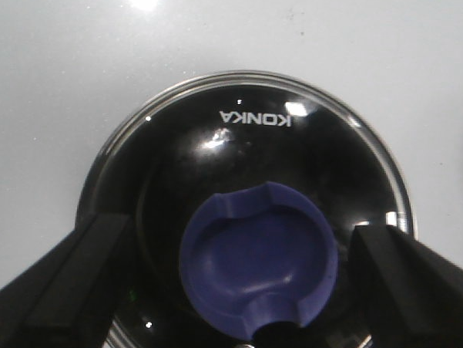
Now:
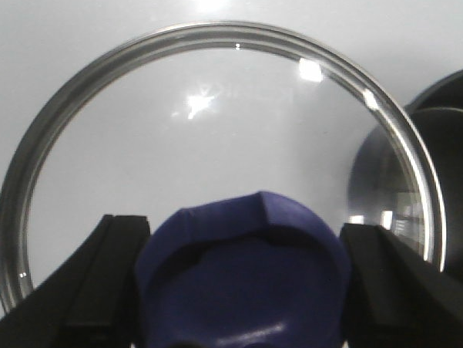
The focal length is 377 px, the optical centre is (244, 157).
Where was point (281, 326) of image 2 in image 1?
moved
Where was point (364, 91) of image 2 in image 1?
moved
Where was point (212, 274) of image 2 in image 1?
moved
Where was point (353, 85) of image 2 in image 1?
moved
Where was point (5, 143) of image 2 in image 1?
out of view
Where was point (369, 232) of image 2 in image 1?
on the gripper
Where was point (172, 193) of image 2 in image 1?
out of view
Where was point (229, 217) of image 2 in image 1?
on the gripper
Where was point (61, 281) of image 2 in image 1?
on the gripper
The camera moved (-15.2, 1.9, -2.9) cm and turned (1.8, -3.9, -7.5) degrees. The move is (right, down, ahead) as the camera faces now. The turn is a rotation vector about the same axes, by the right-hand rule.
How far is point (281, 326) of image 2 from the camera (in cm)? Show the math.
In image 1: it moved, so can't triangulate
Depth ≈ 8.7 cm
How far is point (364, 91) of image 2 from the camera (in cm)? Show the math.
In image 1: it moved, so can't triangulate
Depth ≈ 16.7 cm
